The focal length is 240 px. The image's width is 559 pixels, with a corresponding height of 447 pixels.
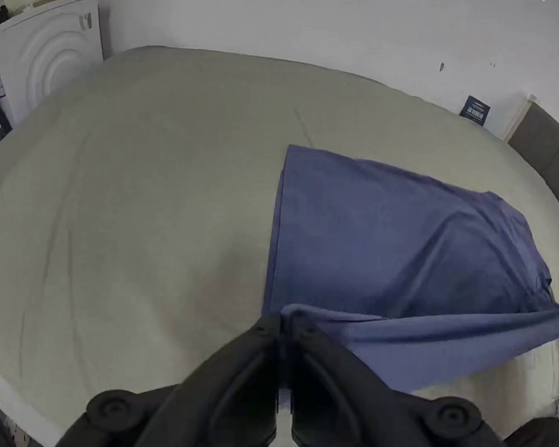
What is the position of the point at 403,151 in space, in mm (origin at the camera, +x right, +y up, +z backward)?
(273, 159, -462)

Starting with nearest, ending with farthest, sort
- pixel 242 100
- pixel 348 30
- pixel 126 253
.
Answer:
pixel 126 253 → pixel 242 100 → pixel 348 30

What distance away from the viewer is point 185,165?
1.064 ft

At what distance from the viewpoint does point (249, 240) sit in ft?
0.881

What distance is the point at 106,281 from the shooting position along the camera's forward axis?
0.209m

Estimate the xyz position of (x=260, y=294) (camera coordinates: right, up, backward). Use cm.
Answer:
(-1.9, -7.2, -23.2)

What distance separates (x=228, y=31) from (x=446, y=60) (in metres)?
0.968

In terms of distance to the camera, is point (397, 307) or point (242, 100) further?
point (242, 100)

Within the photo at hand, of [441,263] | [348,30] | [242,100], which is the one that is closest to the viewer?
[441,263]

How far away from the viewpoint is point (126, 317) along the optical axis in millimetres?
193

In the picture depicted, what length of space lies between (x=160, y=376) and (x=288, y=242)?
196 mm

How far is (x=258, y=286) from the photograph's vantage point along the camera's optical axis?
23.7 cm

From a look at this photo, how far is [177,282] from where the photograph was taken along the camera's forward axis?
0.225 m

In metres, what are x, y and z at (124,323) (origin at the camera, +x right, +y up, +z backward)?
(-0.152, -0.099, -0.189)

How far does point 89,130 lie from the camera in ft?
1.147

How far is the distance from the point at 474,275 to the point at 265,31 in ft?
3.447

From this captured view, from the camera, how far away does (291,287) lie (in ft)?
0.791

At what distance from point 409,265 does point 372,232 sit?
0.064m

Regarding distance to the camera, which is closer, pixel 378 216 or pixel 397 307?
pixel 397 307

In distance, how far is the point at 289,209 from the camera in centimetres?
30.2

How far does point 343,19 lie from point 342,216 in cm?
90.6

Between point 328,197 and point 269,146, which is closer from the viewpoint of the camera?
point 328,197

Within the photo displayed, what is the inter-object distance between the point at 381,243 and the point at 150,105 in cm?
50.9
